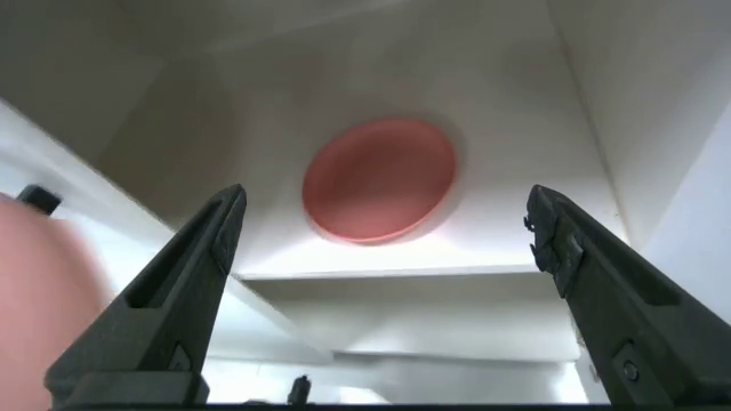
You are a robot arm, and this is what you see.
Seen from the camera, the spot at (473, 394) lies at a depth of 53.8 cm.
Between the spot at (175, 40) and the spot at (299, 327), the greater distance from the camera belongs to the spot at (175, 40).
The z-distance from the camera to the spot at (561, 114) is 38.6 cm.
Of the spot at (696, 272) and the spot at (578, 152), the camera is closer to the spot at (696, 272).
